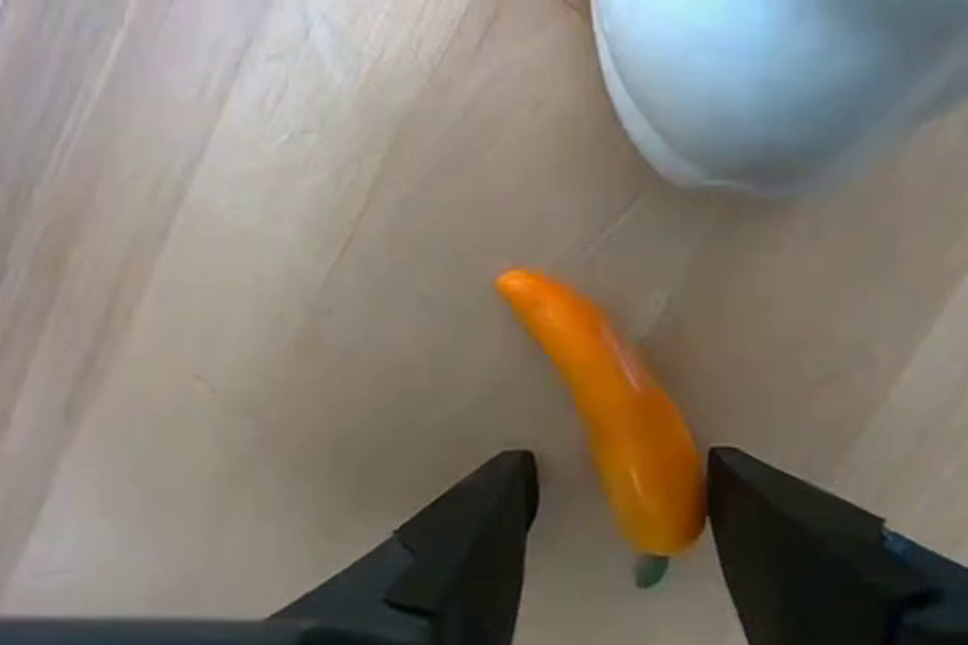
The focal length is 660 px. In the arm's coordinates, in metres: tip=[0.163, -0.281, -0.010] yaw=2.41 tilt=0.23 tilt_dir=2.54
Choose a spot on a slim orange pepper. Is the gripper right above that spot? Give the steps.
Slim orange pepper: at (603, 412)
Going straight down, the gripper lands at: (609, 483)
Error right in the image ≈ -0.004 m
Error up in the image ≈ 0.017 m
Image right, in the arm's axes = (cos(yaw), sin(yaw)) = (cos(2.41), sin(2.41)) = (-0.744, 0.668)
Image up, in the arm's axes = (-sin(yaw), cos(yaw)) = (-0.668, -0.744)
Move = error right × image right + error up × image up = -0.004 × (-0.744, 0.668) + 0.017 × (-0.668, -0.744) = (-0.008, -0.015) m
Goal = tip + move = (0.163, -0.281) + (-0.008, -0.015) = (0.155, -0.296) m
Distance to move = √((-0.008)² + (-0.015)²) = 0.017 m
Lined up (within 0.02 m)? 0.017 < 0.02, so yes
